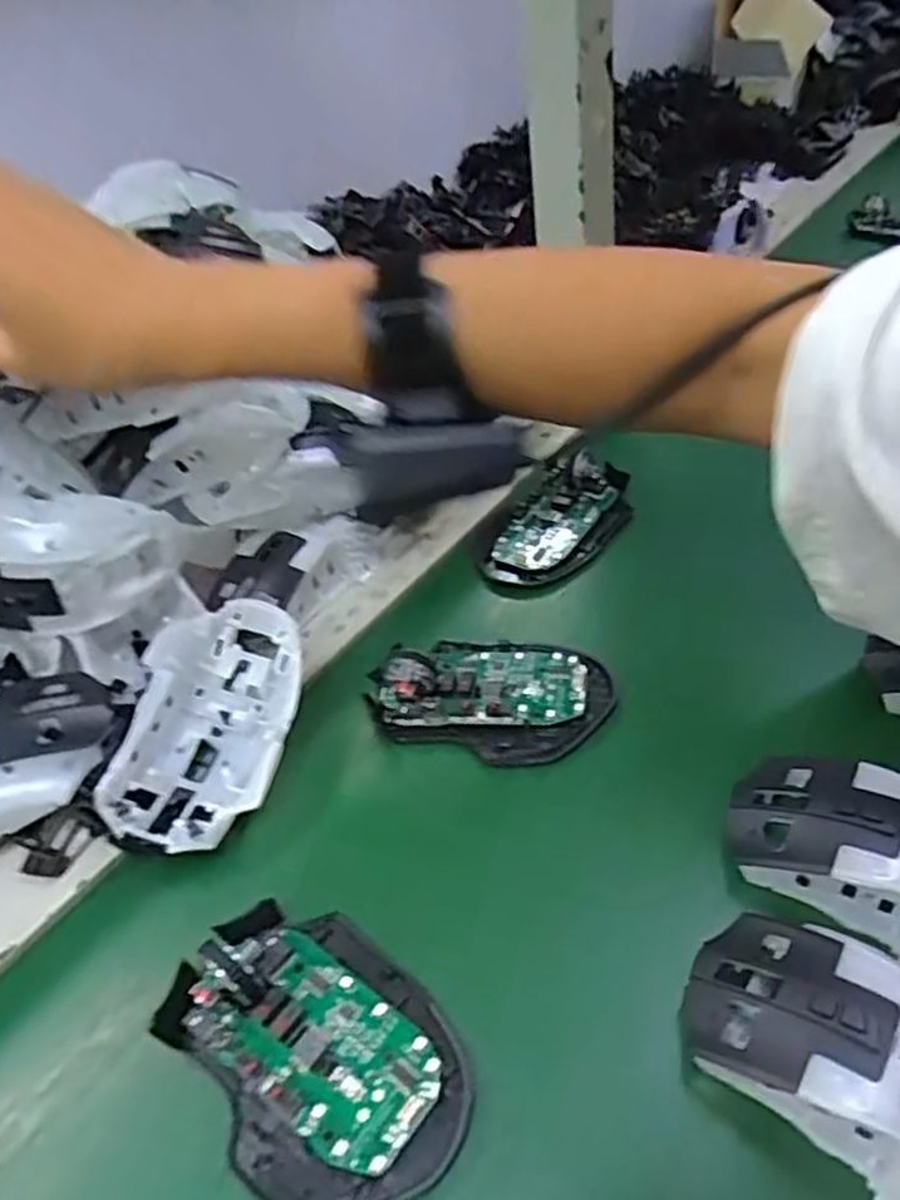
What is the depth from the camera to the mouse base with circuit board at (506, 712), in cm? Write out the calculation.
Edge pixels: (365, 698), (616, 706)
Physical size parallel to the image plane ~ 11.9 cm
Size in the image = sqrt((616 - 365)**2 + (706 - 698)**2) = 251 px
Focal length ~ 810 px
Distance = focal length * physical size / size in the image = 810 * 11.9 / 251 = 38.4 cm
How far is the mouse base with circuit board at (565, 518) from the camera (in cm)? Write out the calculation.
Edge pixels: (606, 461), (504, 589)
Physical size parallel to the image plane ~ 9.8 cm
Size in the image = sqrt((606 - 504)**2 + (589 - 461)**2) = 164 px
Distance = focal length * physical size / size in the image = 810 * 9.8 / 164 = 48.4 cm
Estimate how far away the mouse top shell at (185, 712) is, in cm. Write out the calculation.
Edge pixels: (253, 598), (158, 849)
Physical size parallel to the image plane ~ 11.9 cm
Size in the image = sqrt((253 - 158)**2 + (849 - 598)**2) = 268 px
Distance = focal length * physical size / size in the image = 810 * 11.9 / 268 = 36.0 cm
